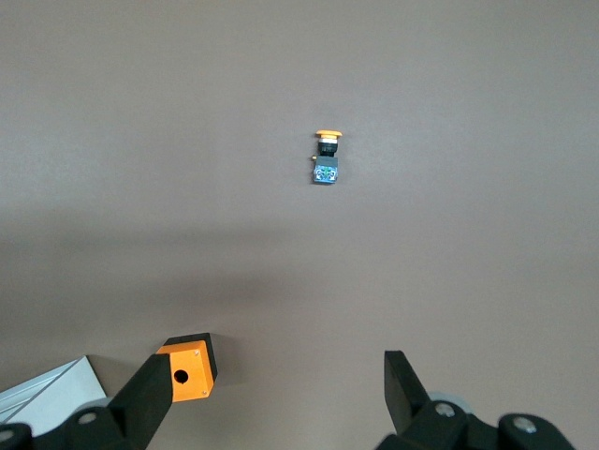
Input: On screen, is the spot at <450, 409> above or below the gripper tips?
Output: below
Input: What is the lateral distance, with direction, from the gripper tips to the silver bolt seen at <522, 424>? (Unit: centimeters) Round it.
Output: right: 7
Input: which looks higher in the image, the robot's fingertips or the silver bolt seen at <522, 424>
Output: the robot's fingertips
